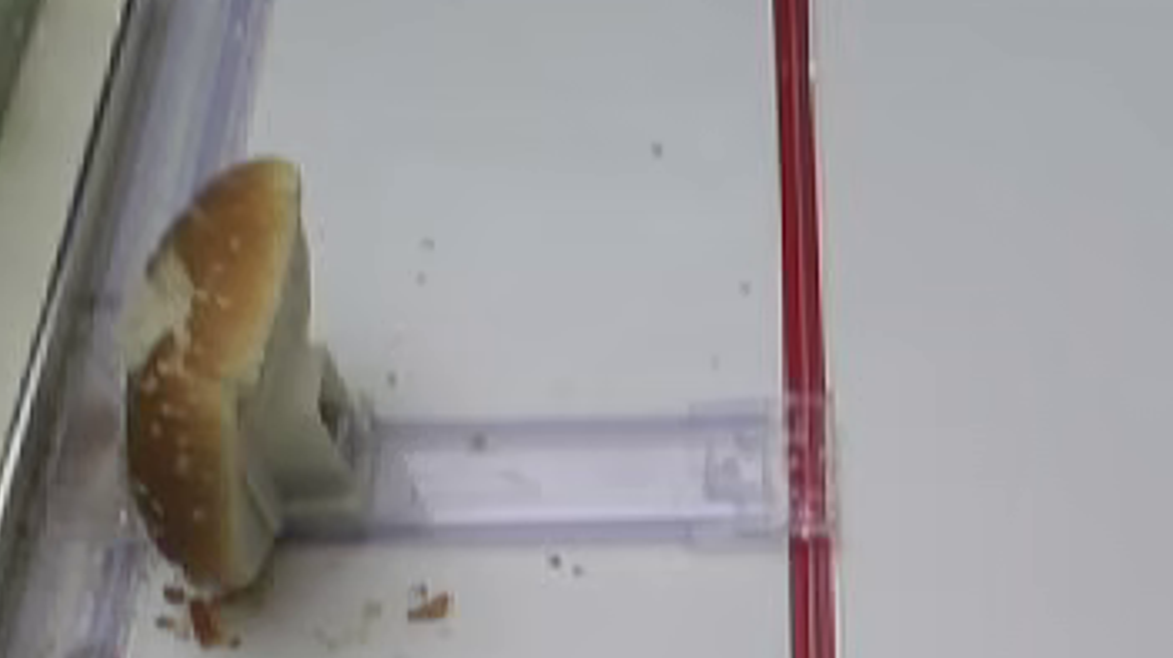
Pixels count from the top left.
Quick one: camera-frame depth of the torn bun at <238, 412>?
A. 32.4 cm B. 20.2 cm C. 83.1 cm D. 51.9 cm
A. 32.4 cm
